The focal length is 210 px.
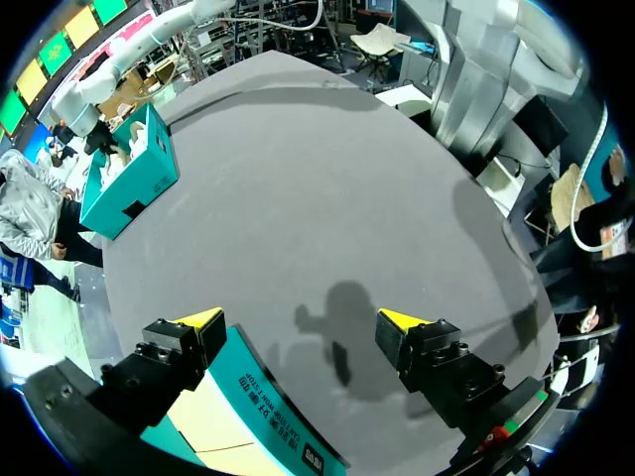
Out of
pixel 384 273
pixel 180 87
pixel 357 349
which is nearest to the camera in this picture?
pixel 357 349

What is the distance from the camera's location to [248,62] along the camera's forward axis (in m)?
0.695

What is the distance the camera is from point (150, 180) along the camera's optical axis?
1.299 feet

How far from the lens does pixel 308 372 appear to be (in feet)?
0.960

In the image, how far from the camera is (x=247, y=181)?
0.430 metres

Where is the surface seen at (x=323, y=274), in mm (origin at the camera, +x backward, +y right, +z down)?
(-349, 22, 62)

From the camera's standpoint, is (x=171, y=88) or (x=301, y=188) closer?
(x=301, y=188)

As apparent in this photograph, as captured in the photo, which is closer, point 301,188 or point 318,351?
point 318,351

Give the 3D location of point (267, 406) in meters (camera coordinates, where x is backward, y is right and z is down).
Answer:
(-0.222, -0.061, 0.239)

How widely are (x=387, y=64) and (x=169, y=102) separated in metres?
2.331

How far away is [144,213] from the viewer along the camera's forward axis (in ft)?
1.434

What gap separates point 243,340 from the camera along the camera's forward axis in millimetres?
315

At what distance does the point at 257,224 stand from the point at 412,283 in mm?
303

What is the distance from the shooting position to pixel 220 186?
1.423ft

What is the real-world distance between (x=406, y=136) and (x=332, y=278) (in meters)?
0.391

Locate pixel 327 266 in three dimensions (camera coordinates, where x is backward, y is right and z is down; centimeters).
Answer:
(-35.3, 2.9, 4.9)

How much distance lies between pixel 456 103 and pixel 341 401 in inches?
35.09

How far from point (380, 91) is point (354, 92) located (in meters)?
1.268

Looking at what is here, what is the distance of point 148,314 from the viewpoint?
0.342 metres

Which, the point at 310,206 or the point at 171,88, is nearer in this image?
the point at 310,206

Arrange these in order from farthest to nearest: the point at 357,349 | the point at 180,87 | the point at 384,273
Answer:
the point at 180,87
the point at 384,273
the point at 357,349

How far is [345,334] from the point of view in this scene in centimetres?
31.1

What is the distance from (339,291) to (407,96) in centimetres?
104.1
